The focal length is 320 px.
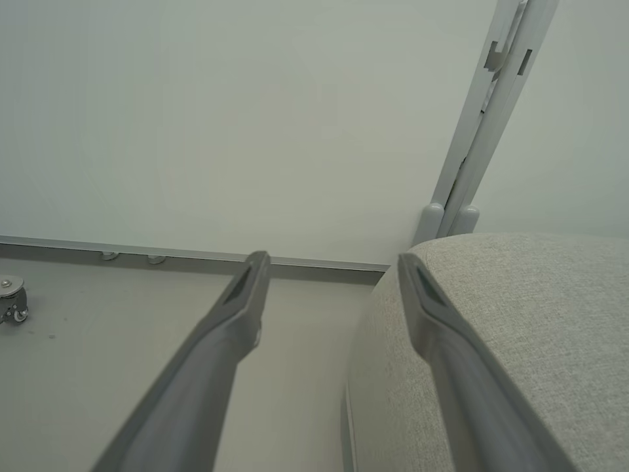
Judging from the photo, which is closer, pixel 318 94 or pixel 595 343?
pixel 595 343

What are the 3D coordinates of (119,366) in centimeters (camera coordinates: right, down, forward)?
(-31.5, 21.1, 51.8)

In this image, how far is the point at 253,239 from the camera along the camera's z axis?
627 mm

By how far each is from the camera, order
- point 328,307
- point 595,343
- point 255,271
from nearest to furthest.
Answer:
1. point 255,271
2. point 595,343
3. point 328,307

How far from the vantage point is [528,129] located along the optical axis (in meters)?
0.50

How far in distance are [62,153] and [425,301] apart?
644mm

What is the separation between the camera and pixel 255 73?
45.9 centimetres

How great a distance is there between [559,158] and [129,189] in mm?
742

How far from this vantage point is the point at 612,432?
0.16 meters

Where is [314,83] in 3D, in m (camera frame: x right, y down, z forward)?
(0.000, -0.222, 0.466)

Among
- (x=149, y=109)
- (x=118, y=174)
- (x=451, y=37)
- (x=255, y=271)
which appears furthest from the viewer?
(x=118, y=174)

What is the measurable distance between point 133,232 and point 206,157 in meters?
0.23

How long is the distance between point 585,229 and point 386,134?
1.484 ft

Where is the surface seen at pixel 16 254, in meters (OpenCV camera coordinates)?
(-0.653, 0.040, 0.693)

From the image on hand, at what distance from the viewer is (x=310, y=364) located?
0.55 meters

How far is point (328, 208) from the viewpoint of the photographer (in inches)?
23.06

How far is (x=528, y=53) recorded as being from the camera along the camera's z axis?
440 millimetres

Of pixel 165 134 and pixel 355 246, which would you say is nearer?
pixel 165 134

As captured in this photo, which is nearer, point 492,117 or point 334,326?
point 492,117

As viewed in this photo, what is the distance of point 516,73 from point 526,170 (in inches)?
6.55

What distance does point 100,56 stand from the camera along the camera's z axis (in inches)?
17.45

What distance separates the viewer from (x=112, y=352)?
0.54 metres

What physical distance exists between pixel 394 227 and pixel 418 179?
0.338 ft
